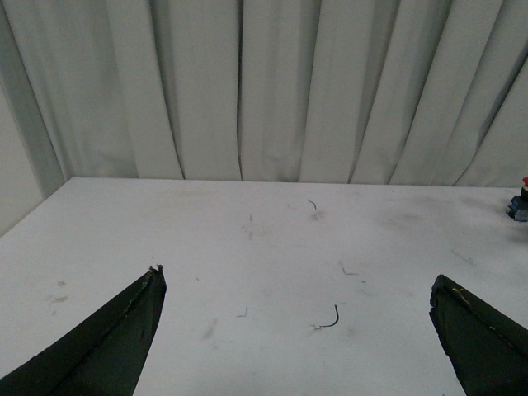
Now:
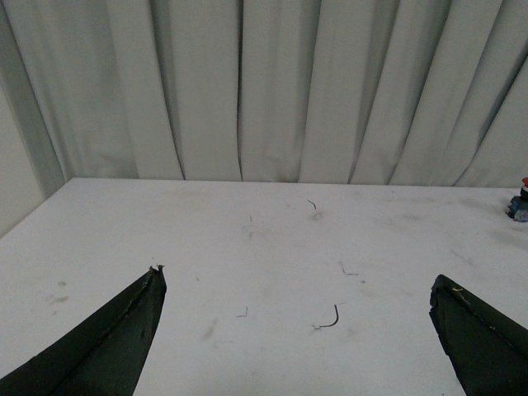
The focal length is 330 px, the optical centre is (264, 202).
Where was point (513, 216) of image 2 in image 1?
[513, 216]
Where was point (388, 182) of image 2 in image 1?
[388, 182]
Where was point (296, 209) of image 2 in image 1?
[296, 208]
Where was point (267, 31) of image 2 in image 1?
[267, 30]
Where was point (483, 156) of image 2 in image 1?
[483, 156]
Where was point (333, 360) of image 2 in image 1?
[334, 361]
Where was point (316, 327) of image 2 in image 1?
[316, 327]
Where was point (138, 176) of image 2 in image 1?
[137, 175]
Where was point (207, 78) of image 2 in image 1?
[207, 78]
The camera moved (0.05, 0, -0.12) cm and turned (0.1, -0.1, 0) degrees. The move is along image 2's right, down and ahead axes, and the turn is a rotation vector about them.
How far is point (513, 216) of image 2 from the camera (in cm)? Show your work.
Same point in image 1: (513, 216)
Lens distortion: small
With the camera's turn undone = (513, 216) rotated by (-0.1, 0.1, 0) degrees = (514, 217)
Parallax in x = 514 - 513 = 1 px, too small to triangulate
Estimated depth ~ 60.0 cm
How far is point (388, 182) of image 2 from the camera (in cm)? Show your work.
Same point in image 1: (388, 182)
Lens distortion: small
With the camera's turn undone = (388, 182) rotated by (-0.1, 0.1, 0) degrees = (389, 183)
Parallax in x = 389 - 388 = 1 px, too small to triangulate
Estimated depth ~ 70.8 cm
